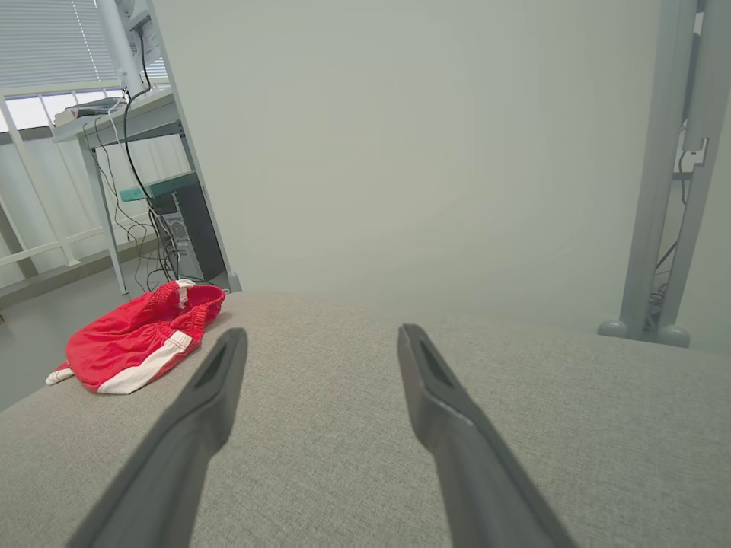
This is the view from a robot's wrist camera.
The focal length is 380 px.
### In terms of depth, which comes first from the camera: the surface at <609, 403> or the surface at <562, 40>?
The surface at <609, 403>

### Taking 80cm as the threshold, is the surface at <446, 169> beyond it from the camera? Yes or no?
No

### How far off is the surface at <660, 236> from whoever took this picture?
52.7cm

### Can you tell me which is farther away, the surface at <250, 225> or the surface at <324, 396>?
The surface at <250, 225>

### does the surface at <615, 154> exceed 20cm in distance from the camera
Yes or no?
Yes

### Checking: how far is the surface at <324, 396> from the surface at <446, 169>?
44.3cm

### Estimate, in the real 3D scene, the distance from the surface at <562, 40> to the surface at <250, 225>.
65.8cm

